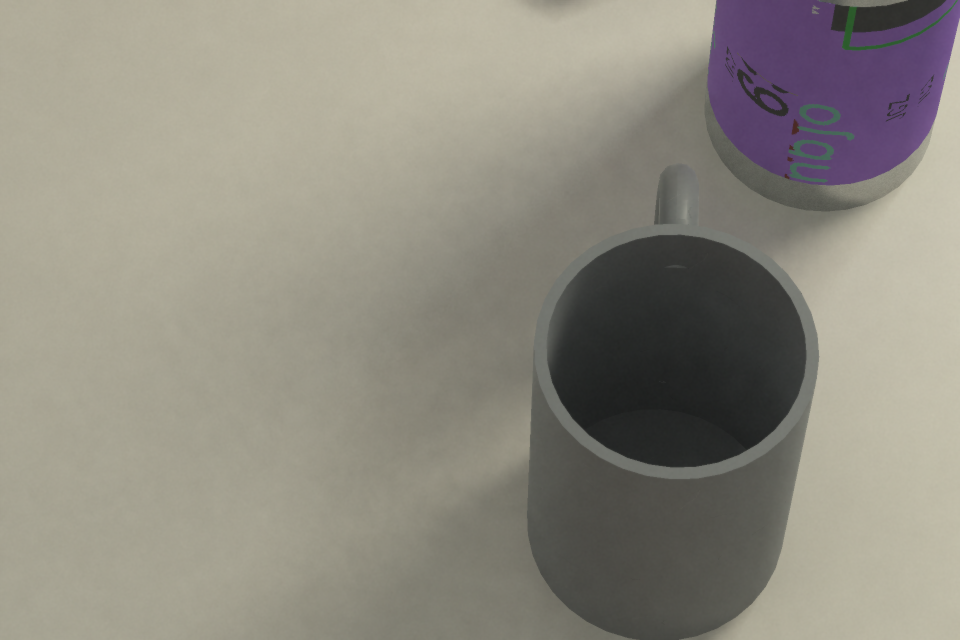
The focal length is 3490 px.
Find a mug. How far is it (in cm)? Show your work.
Position in the image: (667, 391)
Endpoints: (533, 376), (805, 431)
Apparent size = √((805 − 533)² + (431 − 376)²) = 278 px
Actual size ≈ 6.7 cm
Distance = focal length × actual size ÷ apparent size = 3490 × 6.7 ÷ 278 = 84.1 cm
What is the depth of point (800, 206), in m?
0.965
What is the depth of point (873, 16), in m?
0.875
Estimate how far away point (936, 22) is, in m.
0.892
